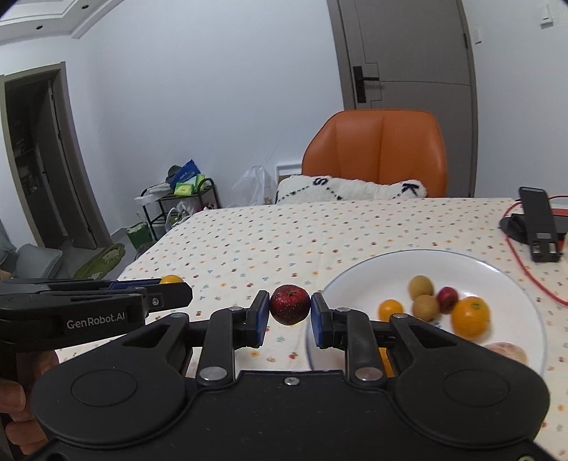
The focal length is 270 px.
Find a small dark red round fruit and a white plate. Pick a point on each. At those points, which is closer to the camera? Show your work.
Small dark red round fruit: at (288, 300), depth ≈ 12.9 cm
White plate: at (377, 279), depth ≈ 25.7 cm
Compare the depths: 12.9 < 25.7
Closer to the camera: small dark red round fruit
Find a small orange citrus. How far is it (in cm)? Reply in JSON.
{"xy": [470, 314], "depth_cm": 17.6}
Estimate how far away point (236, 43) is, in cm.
140.6
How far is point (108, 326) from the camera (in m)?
0.097
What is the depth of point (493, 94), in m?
0.994
